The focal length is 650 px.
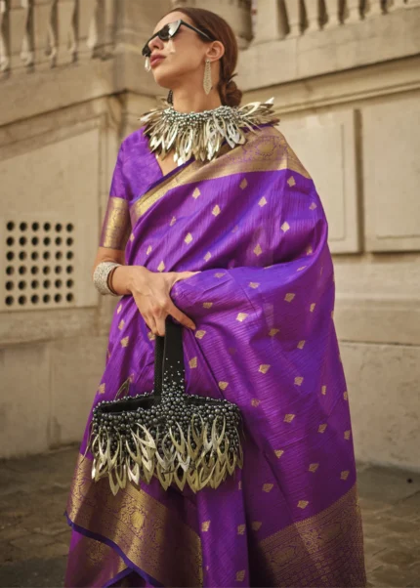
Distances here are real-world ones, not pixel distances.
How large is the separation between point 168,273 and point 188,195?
283 mm

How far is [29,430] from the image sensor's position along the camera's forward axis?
4.77m

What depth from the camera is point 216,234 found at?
2.11 m

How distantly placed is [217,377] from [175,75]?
3.37ft

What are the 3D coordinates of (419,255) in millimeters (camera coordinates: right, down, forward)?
(1397, -257, 4344)

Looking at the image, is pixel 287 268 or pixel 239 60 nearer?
pixel 287 268

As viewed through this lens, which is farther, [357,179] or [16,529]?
[357,179]

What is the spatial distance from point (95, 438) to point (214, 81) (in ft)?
4.20

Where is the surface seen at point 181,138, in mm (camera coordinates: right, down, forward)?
(-97, -526, 2199)

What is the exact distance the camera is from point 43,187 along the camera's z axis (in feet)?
16.0

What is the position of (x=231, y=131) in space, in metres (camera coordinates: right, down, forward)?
(0.07, -0.54, 2.18)

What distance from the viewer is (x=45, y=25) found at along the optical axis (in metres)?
5.18

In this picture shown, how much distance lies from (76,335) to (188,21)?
10.7 feet

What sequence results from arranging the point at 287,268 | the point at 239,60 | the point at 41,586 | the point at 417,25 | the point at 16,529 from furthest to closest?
the point at 239,60 > the point at 417,25 > the point at 16,529 > the point at 41,586 > the point at 287,268

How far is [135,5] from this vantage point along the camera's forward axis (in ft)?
17.3

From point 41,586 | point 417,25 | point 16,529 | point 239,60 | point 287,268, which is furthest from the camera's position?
point 239,60

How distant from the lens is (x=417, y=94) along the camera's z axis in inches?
171

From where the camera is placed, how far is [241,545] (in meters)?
1.94

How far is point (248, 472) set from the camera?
2.04 m

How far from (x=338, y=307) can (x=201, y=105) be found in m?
2.63

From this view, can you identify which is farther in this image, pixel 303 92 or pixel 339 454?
pixel 303 92

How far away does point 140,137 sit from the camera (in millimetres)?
2354

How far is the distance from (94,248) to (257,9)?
7.52 ft
